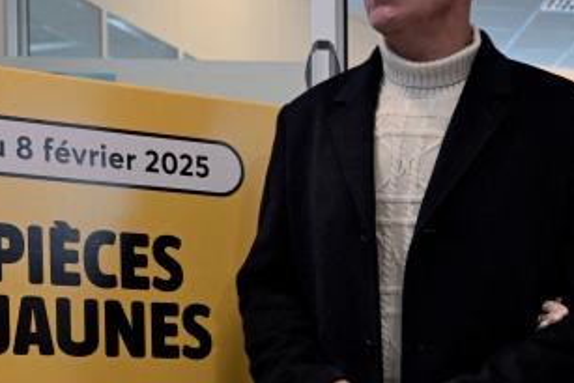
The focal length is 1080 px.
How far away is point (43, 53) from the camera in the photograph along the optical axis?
3183mm

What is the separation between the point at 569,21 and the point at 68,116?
5541 mm

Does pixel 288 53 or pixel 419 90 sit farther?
pixel 288 53

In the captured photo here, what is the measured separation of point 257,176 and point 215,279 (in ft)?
0.60

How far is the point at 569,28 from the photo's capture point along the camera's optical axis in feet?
22.4

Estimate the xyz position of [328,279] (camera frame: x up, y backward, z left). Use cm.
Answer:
(-11, -141, -5)

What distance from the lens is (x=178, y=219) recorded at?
66.4 inches

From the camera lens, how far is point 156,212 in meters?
1.67

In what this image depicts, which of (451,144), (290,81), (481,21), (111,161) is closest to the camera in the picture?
(451,144)

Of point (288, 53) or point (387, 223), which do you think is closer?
point (387, 223)

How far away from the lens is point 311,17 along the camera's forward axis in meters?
3.11

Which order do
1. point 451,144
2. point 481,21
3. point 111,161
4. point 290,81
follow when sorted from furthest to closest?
point 481,21 → point 290,81 → point 111,161 → point 451,144

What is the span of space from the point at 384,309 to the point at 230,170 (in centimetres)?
44

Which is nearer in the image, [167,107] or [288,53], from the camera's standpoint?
[167,107]

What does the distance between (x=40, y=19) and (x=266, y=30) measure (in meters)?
0.67

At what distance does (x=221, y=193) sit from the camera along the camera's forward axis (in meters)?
1.72

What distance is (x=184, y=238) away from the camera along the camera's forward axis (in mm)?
1690

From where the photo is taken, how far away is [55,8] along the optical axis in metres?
3.23

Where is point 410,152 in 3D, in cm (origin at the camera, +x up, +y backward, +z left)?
(5, -146, -17)

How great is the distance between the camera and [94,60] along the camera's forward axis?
3067 millimetres

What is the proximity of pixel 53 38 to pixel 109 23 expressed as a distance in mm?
170

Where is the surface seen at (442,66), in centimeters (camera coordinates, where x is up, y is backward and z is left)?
(17, -149, -21)

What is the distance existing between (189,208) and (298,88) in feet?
4.20
